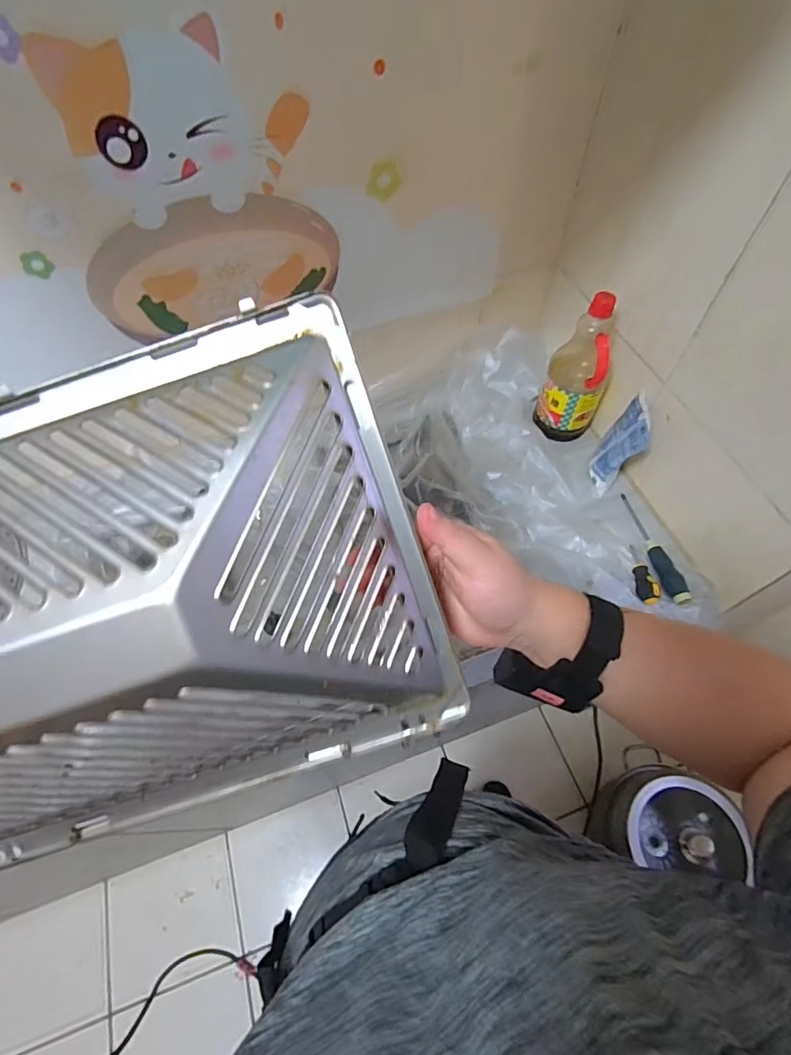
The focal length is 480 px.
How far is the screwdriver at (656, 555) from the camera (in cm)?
78.0
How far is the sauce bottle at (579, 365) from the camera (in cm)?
80.7
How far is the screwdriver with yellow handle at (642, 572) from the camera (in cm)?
75.1
